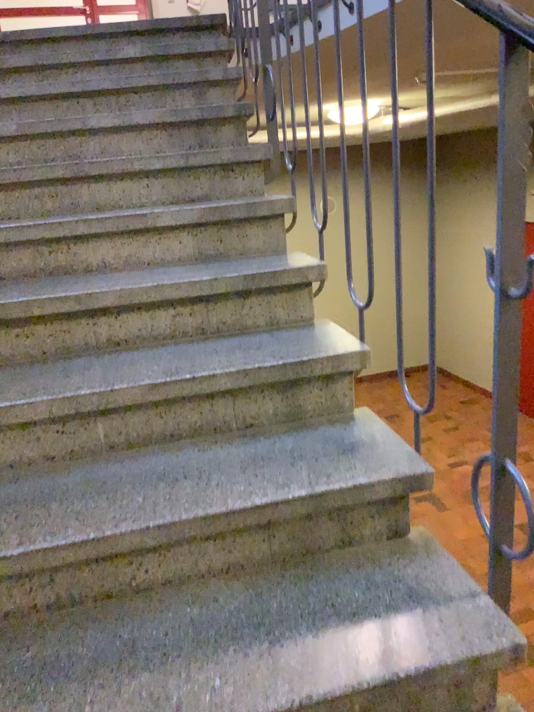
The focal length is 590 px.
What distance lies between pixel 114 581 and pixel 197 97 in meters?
1.91

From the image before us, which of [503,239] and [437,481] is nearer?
[503,239]

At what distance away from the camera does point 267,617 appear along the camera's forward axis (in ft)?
3.44

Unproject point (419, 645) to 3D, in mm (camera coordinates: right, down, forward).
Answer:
(249, 480, 959)

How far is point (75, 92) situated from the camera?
8.25 feet

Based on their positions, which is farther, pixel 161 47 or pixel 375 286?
pixel 161 47

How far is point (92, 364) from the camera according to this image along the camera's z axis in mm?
1490

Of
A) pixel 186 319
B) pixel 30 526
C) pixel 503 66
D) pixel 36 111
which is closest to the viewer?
pixel 503 66

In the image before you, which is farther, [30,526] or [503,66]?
[30,526]

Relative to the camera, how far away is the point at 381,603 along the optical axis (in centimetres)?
106

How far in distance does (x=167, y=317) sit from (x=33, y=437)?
18.6 inches

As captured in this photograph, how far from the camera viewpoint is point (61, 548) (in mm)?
1062

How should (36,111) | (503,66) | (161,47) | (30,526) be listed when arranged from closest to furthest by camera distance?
(503,66) < (30,526) < (36,111) < (161,47)

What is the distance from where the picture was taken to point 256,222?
187 cm

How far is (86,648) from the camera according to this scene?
3.35 ft

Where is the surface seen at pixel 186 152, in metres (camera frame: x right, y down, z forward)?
(-0.29, -0.71, 2.15)

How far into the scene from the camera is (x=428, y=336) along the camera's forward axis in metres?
1.24

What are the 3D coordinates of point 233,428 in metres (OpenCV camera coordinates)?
(-0.08, 0.19, 1.41)

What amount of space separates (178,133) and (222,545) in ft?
5.52

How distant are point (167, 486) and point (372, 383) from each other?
0.61m

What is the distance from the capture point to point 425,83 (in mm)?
1328

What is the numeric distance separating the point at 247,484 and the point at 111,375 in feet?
1.48

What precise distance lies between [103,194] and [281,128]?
2.17 ft
